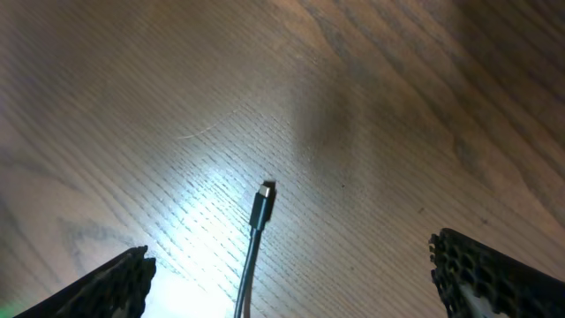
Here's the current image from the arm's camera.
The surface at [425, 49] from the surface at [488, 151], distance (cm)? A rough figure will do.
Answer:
approximately 7 cm
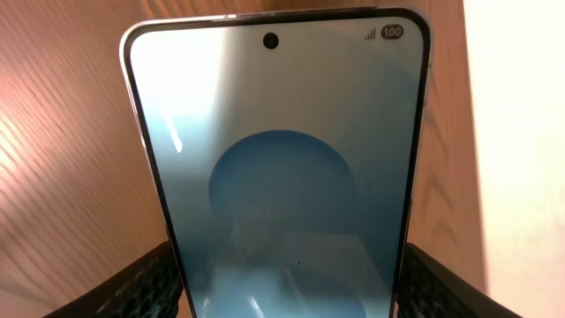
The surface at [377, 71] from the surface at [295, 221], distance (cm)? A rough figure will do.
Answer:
approximately 5 cm
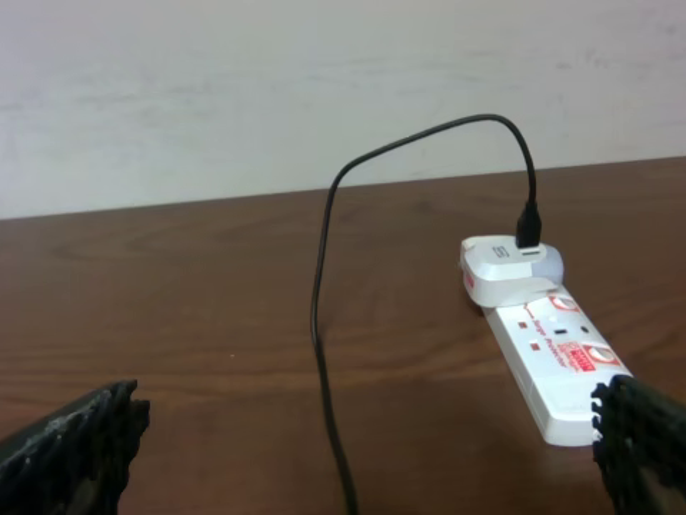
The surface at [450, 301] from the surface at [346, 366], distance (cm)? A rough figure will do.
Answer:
approximately 11 cm
